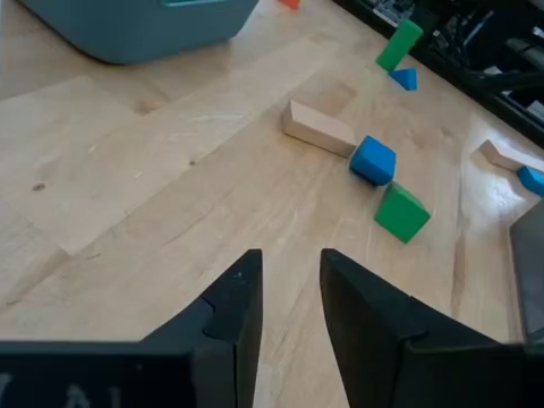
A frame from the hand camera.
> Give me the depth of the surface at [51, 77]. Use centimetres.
Depth: 21.2 centimetres.
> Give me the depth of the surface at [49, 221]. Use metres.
Maybe 0.155 metres.
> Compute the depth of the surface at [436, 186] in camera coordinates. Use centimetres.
That's 35.4 centimetres.
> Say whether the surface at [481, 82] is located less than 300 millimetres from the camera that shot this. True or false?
false
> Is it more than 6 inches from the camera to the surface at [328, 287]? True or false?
false
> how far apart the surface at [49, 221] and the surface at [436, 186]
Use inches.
I get 12.7 inches.
